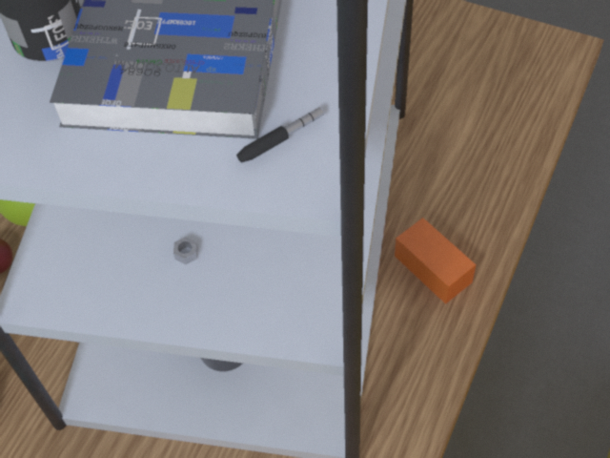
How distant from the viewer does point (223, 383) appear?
96.6 cm

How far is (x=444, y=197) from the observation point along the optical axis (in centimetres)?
110.1

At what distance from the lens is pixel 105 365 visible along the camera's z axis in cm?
98.2

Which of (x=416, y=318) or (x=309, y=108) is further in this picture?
(x=416, y=318)

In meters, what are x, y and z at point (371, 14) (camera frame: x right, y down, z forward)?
(0.047, -0.151, 0.670)

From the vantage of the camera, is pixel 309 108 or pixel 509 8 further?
pixel 509 8

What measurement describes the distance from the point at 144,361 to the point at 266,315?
25.8cm

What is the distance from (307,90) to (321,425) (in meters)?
0.417

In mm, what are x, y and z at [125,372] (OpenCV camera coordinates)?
(-185, 148, 977)

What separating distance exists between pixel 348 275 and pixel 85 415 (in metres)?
0.450

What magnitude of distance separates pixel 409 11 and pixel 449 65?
0.684 ft

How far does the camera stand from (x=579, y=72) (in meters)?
1.198

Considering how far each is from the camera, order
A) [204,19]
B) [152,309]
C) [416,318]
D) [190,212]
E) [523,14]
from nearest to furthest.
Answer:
[190,212] < [204,19] < [152,309] < [416,318] < [523,14]

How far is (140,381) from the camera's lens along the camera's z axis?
3.185ft

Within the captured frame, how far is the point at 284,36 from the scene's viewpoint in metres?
0.662

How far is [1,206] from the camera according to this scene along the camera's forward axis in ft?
3.469

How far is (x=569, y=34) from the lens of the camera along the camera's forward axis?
1.235m
